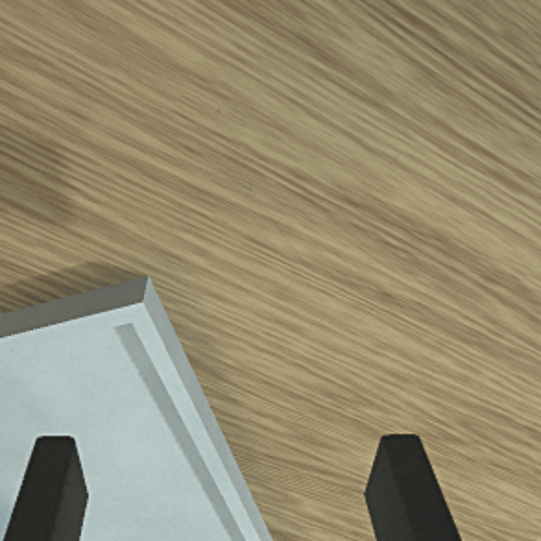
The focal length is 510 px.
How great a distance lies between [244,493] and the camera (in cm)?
25.3

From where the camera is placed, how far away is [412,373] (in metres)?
0.225

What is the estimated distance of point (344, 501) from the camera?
0.903ft

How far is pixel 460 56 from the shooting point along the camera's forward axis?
154 millimetres

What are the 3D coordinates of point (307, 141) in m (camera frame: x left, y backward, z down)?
(-0.011, -0.164, -0.041)

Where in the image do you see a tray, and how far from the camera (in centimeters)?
(117, 425), 22.6 centimeters

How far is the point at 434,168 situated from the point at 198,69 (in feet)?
0.269

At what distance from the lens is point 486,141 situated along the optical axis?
0.556ft

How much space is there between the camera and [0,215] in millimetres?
167

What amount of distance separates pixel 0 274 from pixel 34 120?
0.205 ft

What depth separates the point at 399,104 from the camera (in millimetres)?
160

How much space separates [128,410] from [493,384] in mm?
159

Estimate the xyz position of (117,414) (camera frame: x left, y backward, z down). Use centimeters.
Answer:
(6.9, -22.2, 6.5)

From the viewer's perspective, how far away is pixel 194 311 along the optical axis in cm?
19.7
